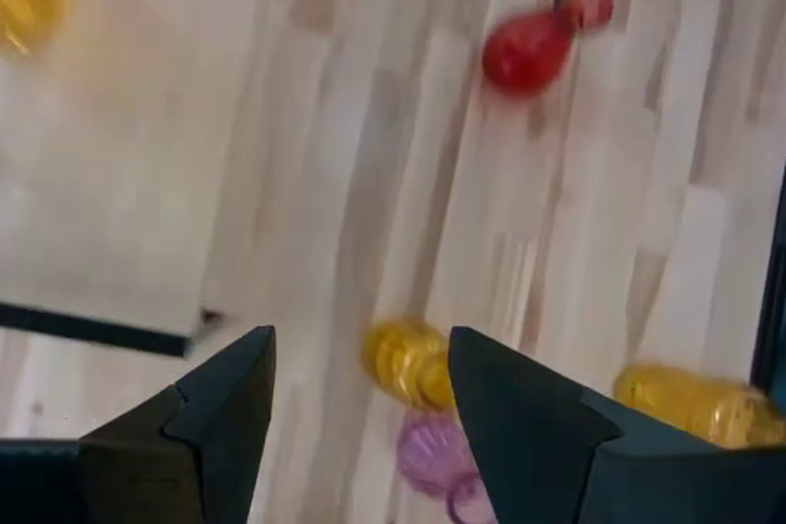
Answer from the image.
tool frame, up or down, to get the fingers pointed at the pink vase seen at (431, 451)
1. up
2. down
2
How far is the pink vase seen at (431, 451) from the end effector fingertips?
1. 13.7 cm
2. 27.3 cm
2
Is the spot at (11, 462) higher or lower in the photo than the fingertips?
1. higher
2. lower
2
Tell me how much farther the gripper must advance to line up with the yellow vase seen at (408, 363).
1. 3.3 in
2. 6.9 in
2
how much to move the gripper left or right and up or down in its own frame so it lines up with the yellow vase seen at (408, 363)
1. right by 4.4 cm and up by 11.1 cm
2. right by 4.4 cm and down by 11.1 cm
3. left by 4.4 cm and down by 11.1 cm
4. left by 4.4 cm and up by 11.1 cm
2
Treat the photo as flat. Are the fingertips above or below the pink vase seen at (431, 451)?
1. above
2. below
1
